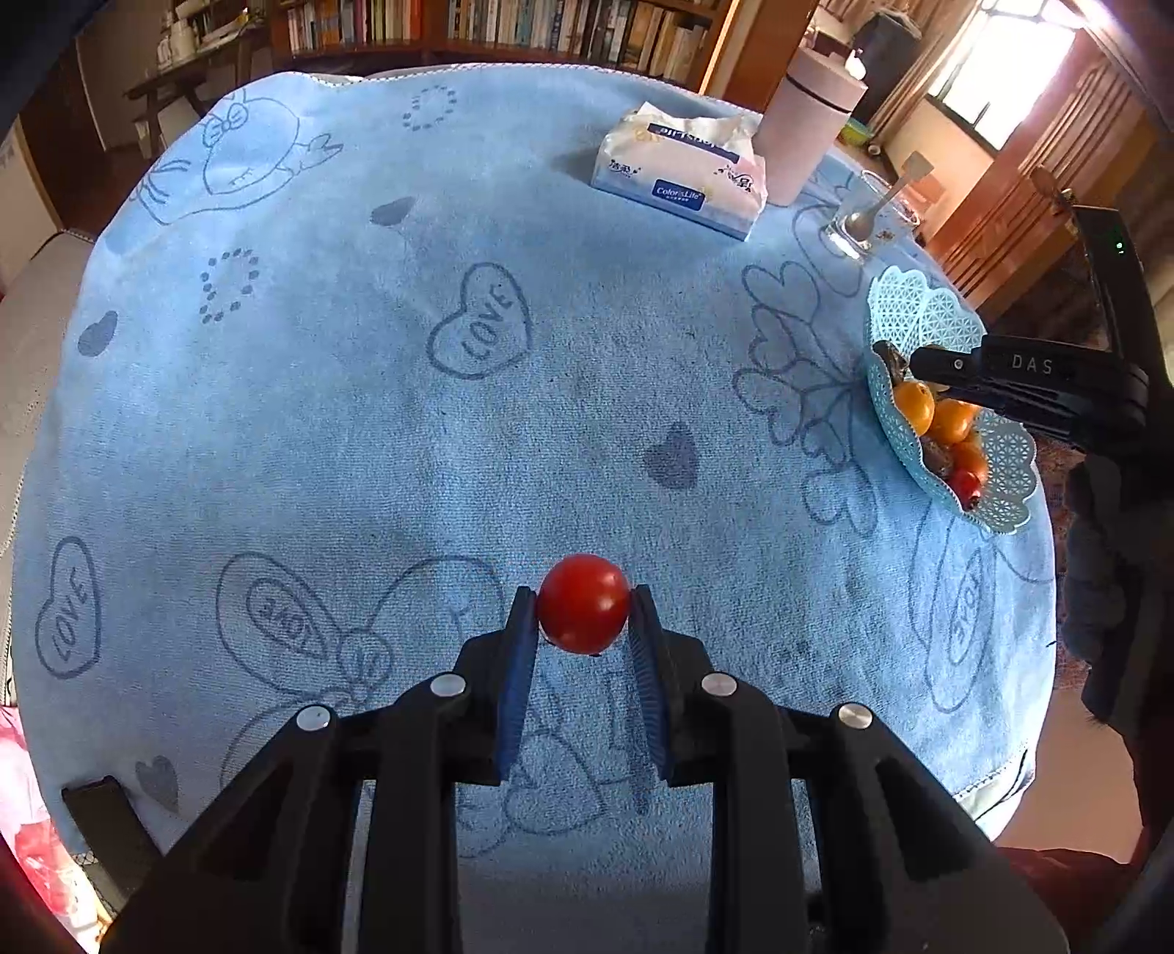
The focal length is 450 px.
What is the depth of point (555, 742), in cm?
17.2
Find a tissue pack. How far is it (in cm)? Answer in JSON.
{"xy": [698, 170], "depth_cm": 25.8}
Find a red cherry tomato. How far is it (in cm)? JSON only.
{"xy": [585, 591], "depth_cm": 11.1}
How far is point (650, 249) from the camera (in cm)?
27.5
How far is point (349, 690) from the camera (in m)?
0.164
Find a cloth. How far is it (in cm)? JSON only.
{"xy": [373, 365], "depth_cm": 21.6}
